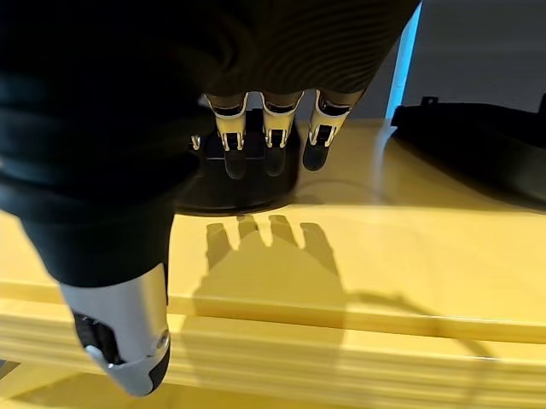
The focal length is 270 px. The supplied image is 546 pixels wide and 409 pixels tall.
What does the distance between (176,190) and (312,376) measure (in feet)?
0.33

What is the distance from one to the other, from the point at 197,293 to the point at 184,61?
0.365 feet

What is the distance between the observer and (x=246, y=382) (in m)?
0.12

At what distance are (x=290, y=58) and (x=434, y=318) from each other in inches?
4.71

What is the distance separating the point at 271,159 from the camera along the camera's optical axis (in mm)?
180

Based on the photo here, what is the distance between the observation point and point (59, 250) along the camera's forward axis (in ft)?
0.18

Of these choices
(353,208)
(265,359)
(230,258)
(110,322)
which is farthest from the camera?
(353,208)

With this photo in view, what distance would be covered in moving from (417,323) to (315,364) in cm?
4.9

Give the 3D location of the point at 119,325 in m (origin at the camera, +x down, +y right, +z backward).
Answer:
(0.027, -0.035, -0.067)

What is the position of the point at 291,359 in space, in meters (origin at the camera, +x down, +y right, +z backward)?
(0.060, 0.013, -0.114)

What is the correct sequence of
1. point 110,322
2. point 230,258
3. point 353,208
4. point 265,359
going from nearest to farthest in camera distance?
1. point 110,322
2. point 265,359
3. point 230,258
4. point 353,208

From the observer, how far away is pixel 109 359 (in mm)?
71

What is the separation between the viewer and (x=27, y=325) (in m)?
0.14

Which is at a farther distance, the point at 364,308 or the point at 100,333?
the point at 364,308

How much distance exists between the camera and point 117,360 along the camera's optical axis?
7.2cm

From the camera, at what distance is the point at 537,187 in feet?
0.68

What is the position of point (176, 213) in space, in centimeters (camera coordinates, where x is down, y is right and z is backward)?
(-0.3, -6.6, -21.0)

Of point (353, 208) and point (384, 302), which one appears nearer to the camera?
point (384, 302)

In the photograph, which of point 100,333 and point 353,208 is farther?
point 353,208

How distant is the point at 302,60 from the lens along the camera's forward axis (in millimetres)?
73

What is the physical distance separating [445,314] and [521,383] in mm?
34

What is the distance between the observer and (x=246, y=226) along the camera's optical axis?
0.19 metres

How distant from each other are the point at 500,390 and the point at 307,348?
77 millimetres
